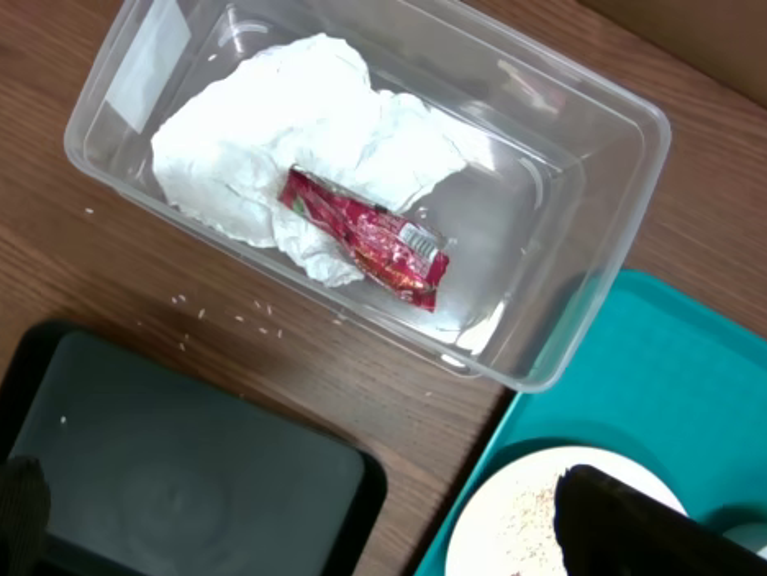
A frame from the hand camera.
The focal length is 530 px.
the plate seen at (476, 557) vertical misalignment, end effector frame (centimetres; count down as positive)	27.2
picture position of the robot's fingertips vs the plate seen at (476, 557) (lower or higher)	higher
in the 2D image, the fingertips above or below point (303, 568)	above
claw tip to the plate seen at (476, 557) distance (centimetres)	35.9
